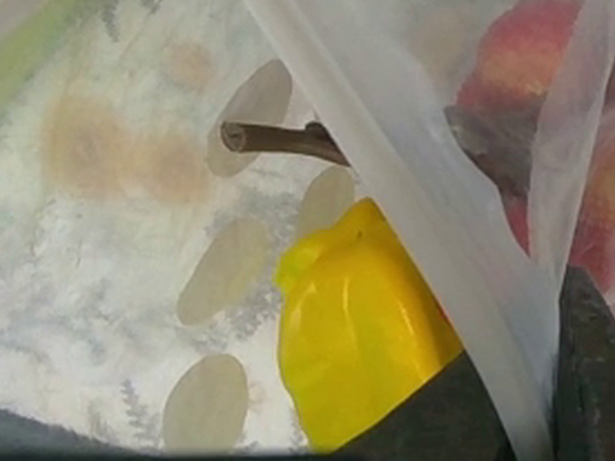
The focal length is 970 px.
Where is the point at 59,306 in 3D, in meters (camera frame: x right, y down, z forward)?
(-0.094, 0.029, 0.421)

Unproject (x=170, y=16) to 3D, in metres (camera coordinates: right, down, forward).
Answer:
(-0.048, -0.080, 0.380)

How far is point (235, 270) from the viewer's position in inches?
15.07

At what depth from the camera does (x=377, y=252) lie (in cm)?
23.4

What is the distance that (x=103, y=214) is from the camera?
405 millimetres

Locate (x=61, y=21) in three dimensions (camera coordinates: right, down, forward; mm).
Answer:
(-91, -82, 402)

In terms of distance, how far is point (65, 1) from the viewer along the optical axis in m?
0.399

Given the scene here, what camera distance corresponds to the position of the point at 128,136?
0.395m

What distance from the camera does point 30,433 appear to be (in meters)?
0.436

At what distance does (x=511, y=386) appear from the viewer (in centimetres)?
9.3

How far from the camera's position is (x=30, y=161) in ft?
1.368

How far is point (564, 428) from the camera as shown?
0.087 meters
